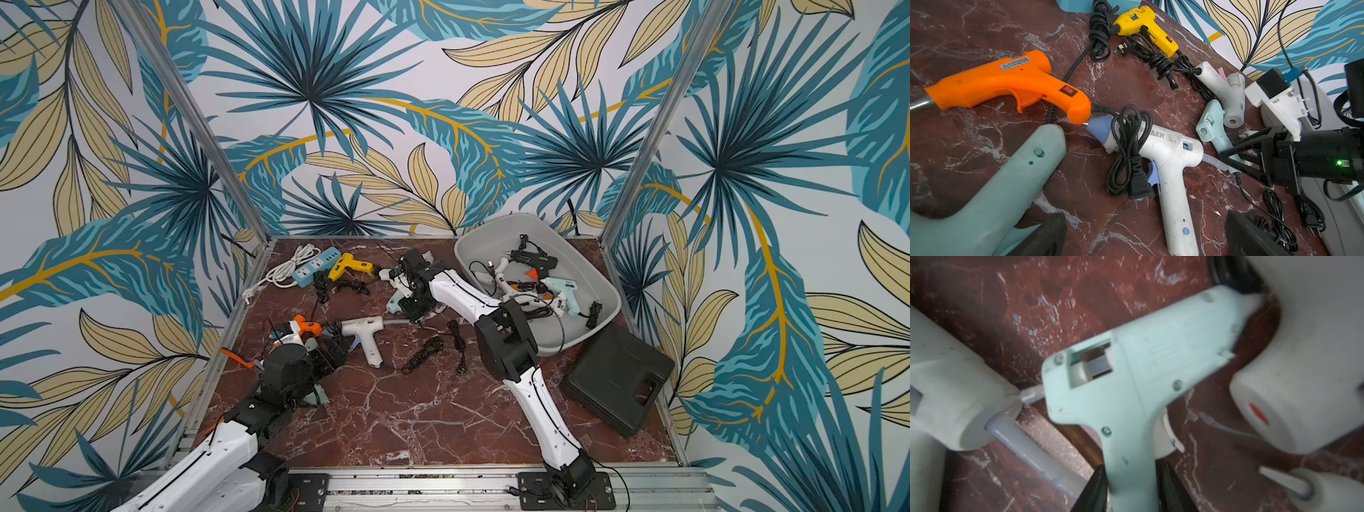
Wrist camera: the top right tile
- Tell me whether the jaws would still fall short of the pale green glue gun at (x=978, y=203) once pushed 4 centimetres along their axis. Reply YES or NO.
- NO
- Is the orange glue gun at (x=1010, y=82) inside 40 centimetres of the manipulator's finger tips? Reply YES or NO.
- YES
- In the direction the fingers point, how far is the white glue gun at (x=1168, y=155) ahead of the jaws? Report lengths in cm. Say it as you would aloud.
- eleven centimetres
